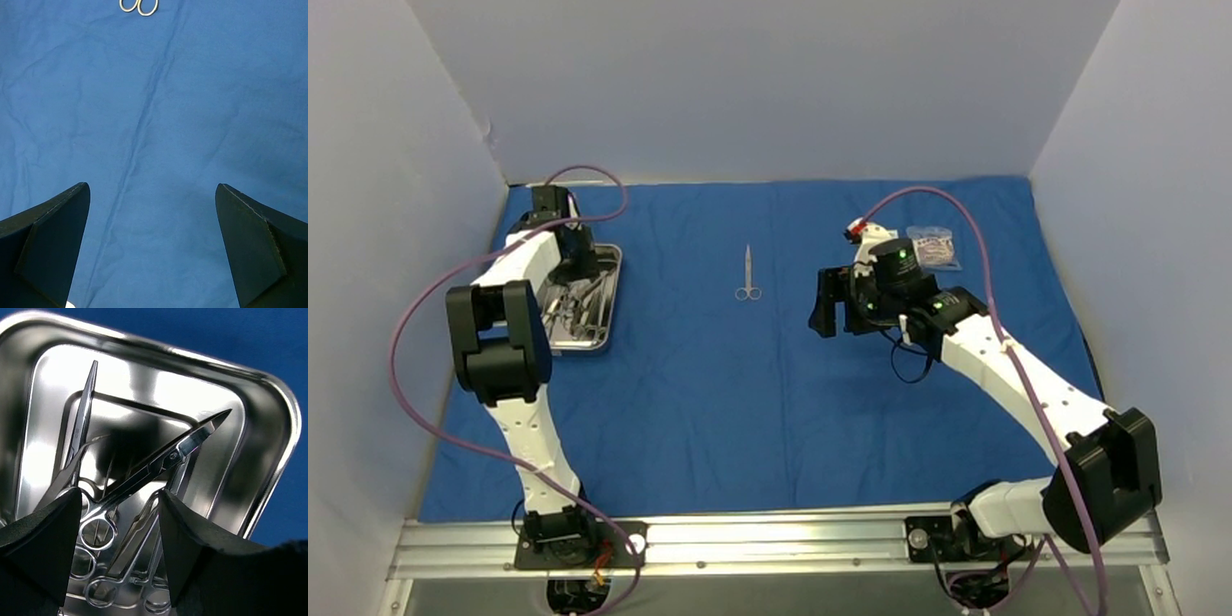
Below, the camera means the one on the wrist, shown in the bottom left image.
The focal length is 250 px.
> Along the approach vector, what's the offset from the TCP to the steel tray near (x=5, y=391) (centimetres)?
3.9 centimetres
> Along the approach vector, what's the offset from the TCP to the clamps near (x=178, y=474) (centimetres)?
2.5 centimetres
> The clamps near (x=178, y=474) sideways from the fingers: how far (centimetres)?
Right: 3.9 centimetres
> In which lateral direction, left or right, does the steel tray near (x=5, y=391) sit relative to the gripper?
Left
